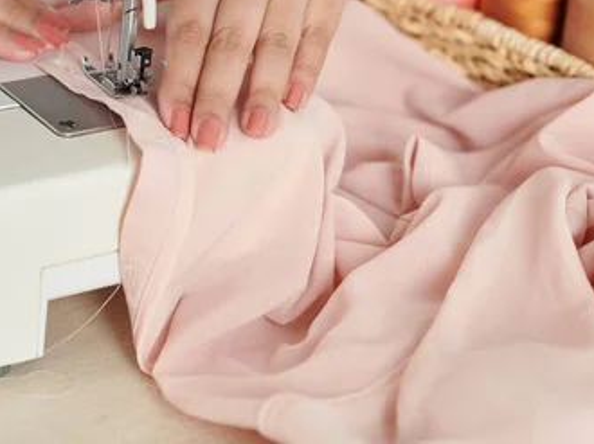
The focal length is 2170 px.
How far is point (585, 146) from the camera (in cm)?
101.0
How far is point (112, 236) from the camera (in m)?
0.947
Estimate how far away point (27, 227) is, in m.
0.925
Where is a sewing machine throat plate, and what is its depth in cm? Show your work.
Pixel: (62, 106)
Edges: (0, 85), (119, 128)
Span in the image = sqrt((119 - 0)**2 + (128 - 85)**2) = 127 px
Physical span ~ 5.6 cm
Distance from the camera = focal length * physical span / span in the image = 2170 * 5.6 / 127 = 95.7 cm
